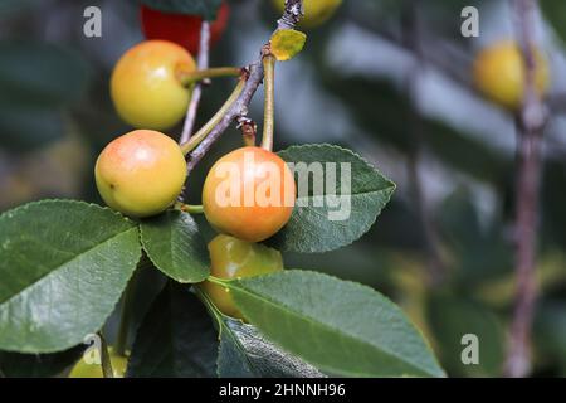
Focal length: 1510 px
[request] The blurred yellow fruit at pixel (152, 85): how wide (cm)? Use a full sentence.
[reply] A gripper closing on the blurred yellow fruit at pixel (152, 85) needs an opening of about 1.9 cm.
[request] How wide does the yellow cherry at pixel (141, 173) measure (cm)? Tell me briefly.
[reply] The yellow cherry at pixel (141, 173) is roughly 1.8 cm across.
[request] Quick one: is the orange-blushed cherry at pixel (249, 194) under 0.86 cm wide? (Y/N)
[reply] N
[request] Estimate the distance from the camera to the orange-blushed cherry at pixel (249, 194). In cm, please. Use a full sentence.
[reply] The orange-blushed cherry at pixel (249, 194) is at a depth of 29.7 cm.
